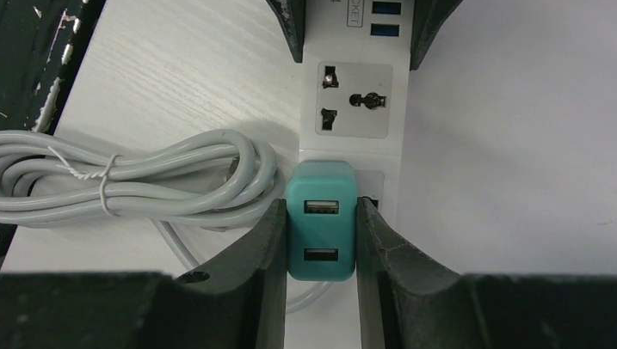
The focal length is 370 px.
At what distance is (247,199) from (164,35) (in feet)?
0.34

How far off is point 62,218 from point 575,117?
276mm

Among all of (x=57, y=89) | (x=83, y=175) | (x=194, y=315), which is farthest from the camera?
(x=57, y=89)

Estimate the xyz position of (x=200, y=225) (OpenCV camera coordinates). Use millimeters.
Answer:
(-53, 25, 185)

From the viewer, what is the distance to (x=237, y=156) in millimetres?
191

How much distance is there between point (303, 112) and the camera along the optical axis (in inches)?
6.69

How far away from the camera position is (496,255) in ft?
0.69

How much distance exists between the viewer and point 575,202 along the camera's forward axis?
19.9 cm

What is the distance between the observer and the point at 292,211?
13.3 cm

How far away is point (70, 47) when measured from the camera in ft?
0.67

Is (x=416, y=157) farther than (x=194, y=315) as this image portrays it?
Yes

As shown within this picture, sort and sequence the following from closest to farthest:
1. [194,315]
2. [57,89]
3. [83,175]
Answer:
[194,315]
[83,175]
[57,89]

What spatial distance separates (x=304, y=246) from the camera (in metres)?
0.14

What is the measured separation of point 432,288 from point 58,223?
23.0 centimetres

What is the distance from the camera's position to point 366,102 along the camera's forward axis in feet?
0.55

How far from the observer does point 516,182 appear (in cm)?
20.0

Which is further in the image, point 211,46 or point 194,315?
point 211,46

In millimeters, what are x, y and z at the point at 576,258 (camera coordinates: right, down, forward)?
(155, 48, 207)

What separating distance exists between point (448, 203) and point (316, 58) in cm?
11.0

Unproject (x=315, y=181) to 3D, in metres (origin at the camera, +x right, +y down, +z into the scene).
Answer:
(0.003, 0.002, 0.131)

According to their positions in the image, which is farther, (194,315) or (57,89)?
(57,89)

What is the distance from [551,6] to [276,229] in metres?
0.18

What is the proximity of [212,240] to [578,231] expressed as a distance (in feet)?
0.69
